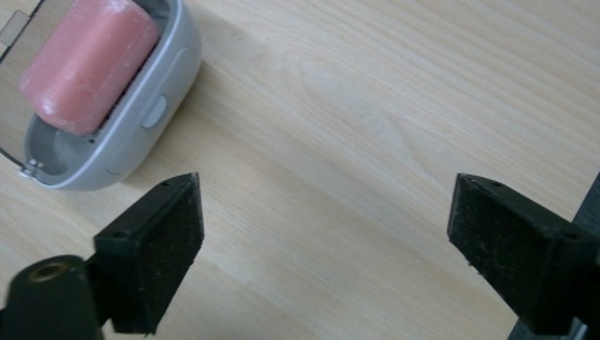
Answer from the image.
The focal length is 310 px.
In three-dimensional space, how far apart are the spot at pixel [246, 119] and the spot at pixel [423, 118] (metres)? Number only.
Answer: 0.123
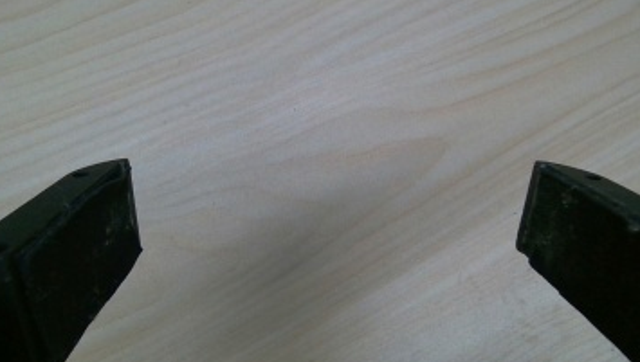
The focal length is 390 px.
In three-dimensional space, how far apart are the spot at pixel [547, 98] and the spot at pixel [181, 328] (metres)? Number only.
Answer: 0.179
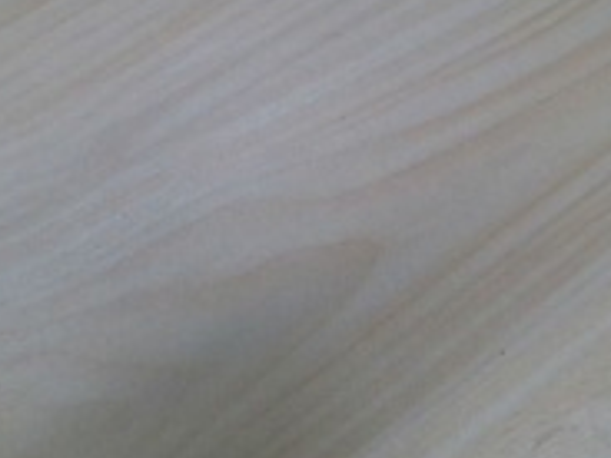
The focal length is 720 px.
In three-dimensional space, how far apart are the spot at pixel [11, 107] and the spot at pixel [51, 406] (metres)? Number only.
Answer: 0.080
